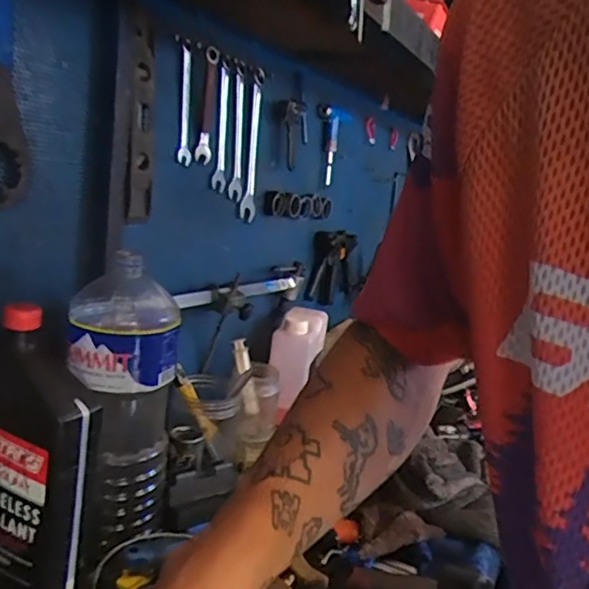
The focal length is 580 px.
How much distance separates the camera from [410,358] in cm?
40.7

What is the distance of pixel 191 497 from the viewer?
25.79 inches

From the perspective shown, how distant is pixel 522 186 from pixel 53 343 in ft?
1.401

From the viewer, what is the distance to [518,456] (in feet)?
0.879

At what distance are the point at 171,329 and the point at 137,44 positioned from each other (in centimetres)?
31.5

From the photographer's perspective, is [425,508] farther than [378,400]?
Yes

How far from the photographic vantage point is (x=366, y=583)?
1.800 feet

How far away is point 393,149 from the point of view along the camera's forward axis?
1488 mm

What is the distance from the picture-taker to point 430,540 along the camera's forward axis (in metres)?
0.612

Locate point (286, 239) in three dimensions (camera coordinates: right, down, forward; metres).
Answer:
(-0.015, -0.096, 1.005)

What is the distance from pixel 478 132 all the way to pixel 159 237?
0.510 metres

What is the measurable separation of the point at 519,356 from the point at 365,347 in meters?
0.141

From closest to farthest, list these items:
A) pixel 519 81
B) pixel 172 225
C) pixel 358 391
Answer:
pixel 519 81, pixel 358 391, pixel 172 225

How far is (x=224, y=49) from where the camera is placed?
2.509ft

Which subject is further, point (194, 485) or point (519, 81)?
point (194, 485)

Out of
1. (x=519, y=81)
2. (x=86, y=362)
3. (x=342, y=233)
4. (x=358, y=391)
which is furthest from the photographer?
(x=342, y=233)

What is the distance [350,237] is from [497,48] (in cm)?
98.5

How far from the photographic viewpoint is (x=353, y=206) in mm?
1239

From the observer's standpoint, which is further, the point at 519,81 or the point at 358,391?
the point at 358,391

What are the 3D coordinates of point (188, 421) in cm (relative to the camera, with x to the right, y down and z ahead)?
(-13.4, 16.2, 73.8)

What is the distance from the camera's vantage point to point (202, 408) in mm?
738

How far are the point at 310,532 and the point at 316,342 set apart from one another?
629 mm

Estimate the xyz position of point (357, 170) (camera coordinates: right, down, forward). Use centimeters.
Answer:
(13.7, -27.1, 126.6)
